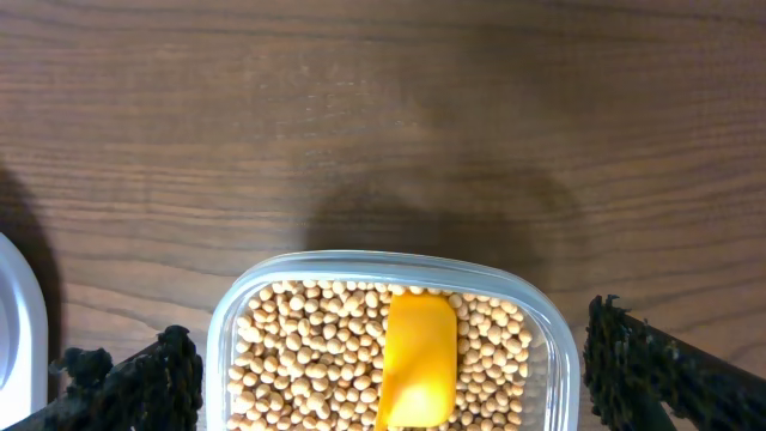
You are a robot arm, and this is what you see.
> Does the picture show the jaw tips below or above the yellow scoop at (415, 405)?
above
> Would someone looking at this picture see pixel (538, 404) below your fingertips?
yes
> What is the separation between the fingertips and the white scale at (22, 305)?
266 mm
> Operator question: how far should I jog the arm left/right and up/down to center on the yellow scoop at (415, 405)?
right by 15 mm / down by 68 mm
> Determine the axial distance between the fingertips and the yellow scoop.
42 mm
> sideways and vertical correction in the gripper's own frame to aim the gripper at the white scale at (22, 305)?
left by 223 mm / down by 80 mm
